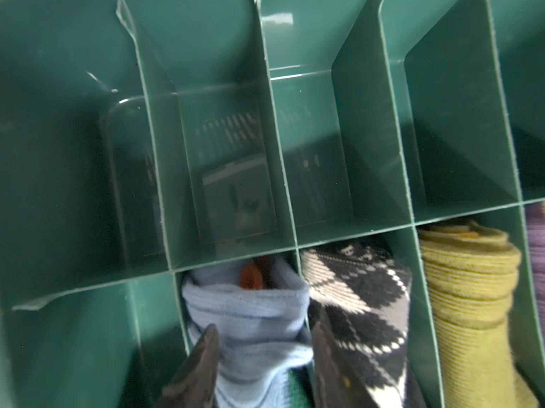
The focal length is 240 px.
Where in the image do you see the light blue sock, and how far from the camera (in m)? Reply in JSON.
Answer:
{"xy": [249, 312], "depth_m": 0.103}

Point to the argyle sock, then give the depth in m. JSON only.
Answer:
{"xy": [360, 297], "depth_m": 0.106}

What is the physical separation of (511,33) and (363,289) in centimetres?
18.1

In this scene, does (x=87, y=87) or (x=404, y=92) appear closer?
(x=87, y=87)

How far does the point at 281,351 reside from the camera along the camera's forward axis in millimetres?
100

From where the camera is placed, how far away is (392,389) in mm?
103

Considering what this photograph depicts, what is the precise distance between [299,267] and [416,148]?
140 mm

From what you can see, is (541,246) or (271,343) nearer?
(271,343)

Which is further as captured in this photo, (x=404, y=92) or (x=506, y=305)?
(x=404, y=92)

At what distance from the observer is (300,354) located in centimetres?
9.9

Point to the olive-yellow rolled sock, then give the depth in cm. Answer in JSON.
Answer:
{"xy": [466, 286], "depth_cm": 11.3}

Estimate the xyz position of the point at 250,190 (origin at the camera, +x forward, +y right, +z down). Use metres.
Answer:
(0.179, -0.017, -0.009)

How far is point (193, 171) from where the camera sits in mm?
175

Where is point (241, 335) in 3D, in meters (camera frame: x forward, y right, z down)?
(0.104, -0.014, 0.053)

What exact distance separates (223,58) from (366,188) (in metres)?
0.122

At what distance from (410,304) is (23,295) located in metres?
0.181

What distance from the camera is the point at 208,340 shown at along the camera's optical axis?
0.270 feet

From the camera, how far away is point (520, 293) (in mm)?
127

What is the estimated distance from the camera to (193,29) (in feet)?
0.406

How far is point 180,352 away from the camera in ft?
0.577
